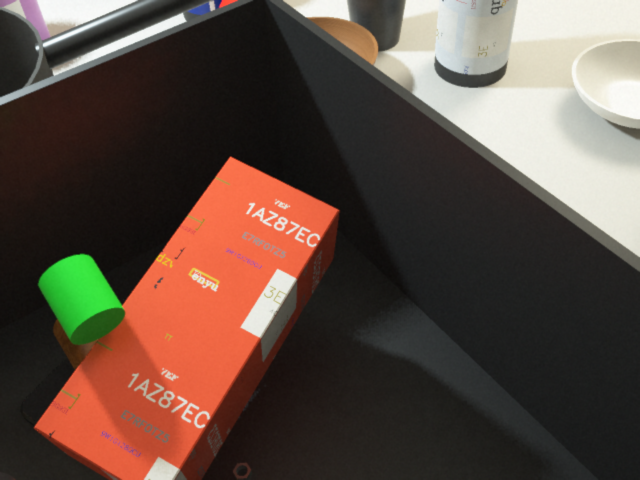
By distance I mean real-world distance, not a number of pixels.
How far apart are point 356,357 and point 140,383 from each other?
6.73 inches

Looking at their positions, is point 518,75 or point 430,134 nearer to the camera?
point 430,134

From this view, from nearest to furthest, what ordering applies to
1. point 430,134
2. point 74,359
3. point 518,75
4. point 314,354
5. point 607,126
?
point 430,134, point 74,359, point 314,354, point 607,126, point 518,75

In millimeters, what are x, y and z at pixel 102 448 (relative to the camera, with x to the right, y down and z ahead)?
(-104, 100, 354)

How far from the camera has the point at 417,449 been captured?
0.451 meters

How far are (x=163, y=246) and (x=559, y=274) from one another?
313mm

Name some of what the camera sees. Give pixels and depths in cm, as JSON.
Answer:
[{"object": "cylinder", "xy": [81, 299], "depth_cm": 35.7}]

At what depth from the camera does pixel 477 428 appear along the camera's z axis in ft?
1.504

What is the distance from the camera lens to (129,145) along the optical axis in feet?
1.633

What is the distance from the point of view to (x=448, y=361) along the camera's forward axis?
491mm

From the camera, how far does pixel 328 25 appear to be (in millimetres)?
714

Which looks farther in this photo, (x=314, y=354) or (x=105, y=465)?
(x=314, y=354)

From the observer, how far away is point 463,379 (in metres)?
0.482

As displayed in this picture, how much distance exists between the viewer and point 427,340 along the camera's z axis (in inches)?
19.80

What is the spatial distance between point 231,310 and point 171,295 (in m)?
0.033

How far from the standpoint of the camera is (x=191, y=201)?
1.854ft

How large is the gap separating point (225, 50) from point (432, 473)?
30.2 centimetres

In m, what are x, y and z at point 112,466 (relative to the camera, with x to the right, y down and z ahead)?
(-0.098, 0.107, 0.350)
